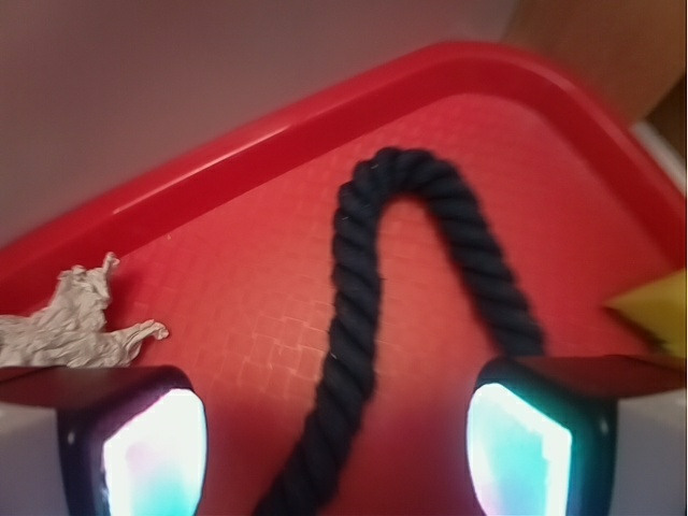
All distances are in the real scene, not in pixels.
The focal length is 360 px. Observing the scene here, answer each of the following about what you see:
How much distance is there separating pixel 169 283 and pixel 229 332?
0.03 metres

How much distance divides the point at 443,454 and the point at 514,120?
0.14m

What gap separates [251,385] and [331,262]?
0.05m

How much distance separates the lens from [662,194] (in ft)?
0.42

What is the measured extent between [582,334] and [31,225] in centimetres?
20.8

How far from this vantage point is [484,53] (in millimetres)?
156

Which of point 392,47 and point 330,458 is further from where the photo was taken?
point 392,47

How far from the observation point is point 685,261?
12.6 cm

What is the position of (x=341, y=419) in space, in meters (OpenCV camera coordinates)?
(0.004, 0.048, 0.108)

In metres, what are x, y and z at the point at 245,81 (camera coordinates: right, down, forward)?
(-0.031, -0.069, 0.131)

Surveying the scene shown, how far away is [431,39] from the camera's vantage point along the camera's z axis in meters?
0.16

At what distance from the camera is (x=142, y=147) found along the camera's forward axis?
12.9 cm

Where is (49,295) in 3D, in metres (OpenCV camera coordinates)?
(-0.108, 0.012, 0.132)

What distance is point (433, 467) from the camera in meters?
0.11

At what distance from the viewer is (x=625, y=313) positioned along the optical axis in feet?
0.40

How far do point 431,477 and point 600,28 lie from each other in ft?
0.61

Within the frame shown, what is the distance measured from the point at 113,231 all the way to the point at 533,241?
0.537ft

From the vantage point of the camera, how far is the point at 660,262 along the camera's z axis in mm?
133

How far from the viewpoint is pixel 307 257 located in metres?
0.14

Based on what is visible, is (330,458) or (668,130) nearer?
(330,458)
